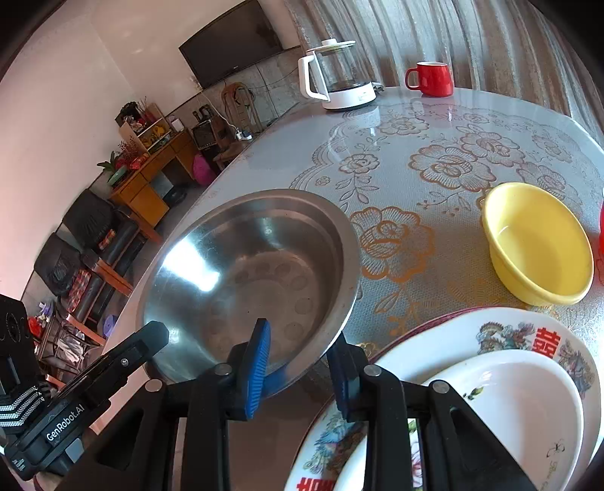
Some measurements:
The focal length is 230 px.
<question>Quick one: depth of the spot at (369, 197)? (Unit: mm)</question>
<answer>236 mm</answer>
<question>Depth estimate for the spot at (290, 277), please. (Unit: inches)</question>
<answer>6.8 in</answer>
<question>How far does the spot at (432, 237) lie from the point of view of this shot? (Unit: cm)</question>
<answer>17.8 cm</answer>
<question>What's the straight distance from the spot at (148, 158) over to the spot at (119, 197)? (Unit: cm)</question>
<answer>61.4 cm</answer>
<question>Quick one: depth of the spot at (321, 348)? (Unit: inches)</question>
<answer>3.8 in</answer>
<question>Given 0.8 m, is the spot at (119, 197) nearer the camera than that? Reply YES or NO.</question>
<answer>NO</answer>
